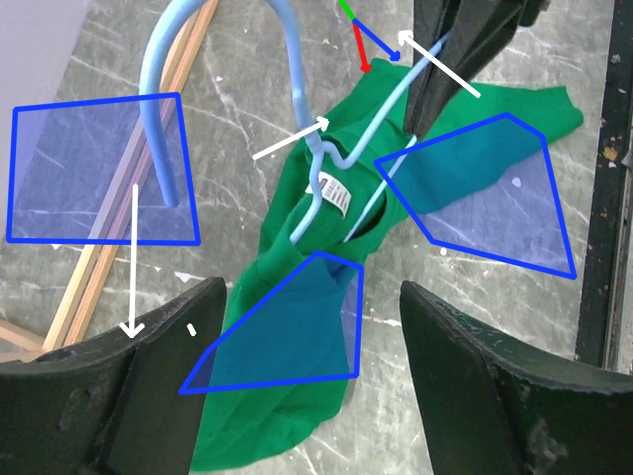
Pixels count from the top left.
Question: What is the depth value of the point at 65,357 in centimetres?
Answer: 7.8

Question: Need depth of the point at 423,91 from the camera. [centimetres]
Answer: 20.1

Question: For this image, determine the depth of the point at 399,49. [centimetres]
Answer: 46.6

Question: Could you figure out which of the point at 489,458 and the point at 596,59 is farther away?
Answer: point at 596,59

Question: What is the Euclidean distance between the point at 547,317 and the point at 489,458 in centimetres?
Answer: 35.5

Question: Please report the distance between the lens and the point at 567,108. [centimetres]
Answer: 40.1

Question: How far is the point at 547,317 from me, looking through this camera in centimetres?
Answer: 37.3

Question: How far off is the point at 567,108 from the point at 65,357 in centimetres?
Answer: 47.8

